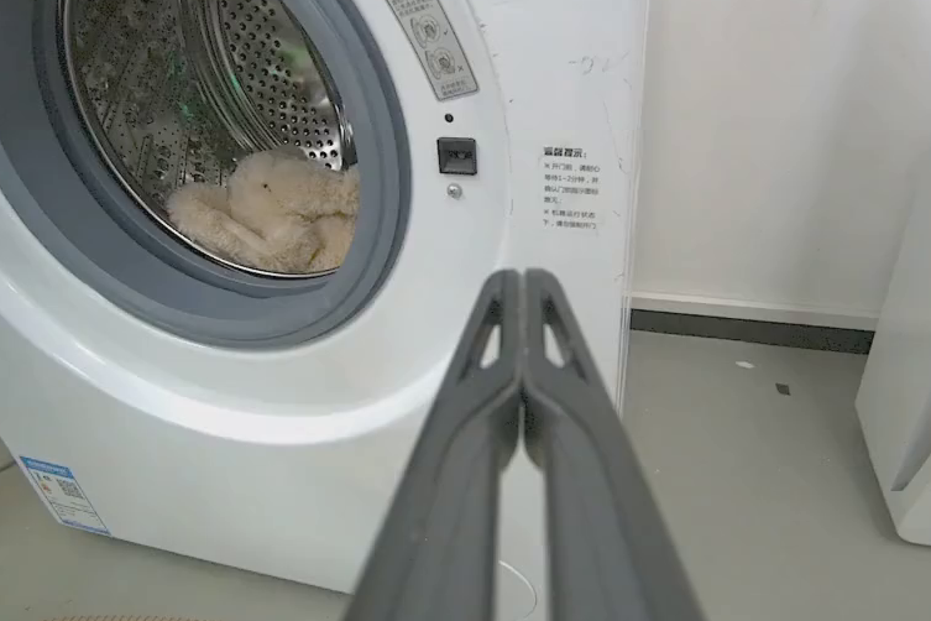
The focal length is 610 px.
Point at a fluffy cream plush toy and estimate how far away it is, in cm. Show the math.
Pixel: (273, 219)
Edges: (251, 266), (272, 151)
Apparent span = sqrt((272 - 251)**2 + (266 - 151)**2) = 117 px
Real span ~ 11.8 cm
Distance = focal length * real span / apparent span = 610 * 11.8 / 117 = 61.5 cm
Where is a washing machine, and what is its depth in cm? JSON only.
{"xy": [64, 6], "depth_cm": 46.4}
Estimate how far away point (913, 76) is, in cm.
72.5
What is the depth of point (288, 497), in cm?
53.5
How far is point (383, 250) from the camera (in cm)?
40.4
